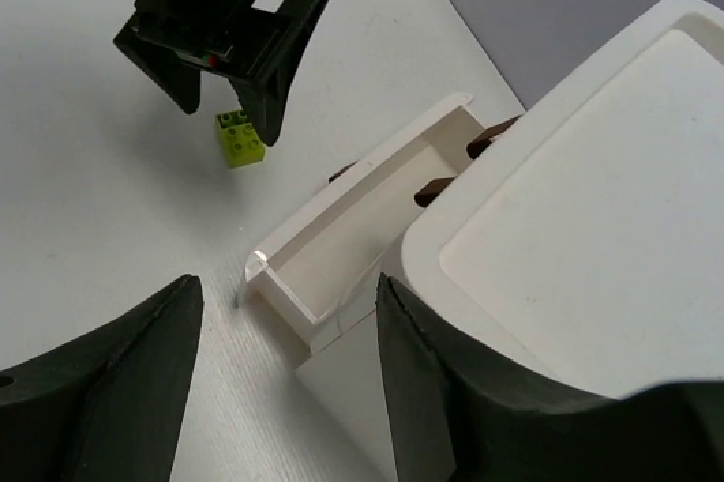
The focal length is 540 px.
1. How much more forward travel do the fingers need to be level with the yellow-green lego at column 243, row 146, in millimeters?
273mm.
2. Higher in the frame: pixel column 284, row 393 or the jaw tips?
The jaw tips.
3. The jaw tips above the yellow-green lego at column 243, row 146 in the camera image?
No.
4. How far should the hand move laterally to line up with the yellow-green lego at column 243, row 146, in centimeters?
Left 5.5cm.
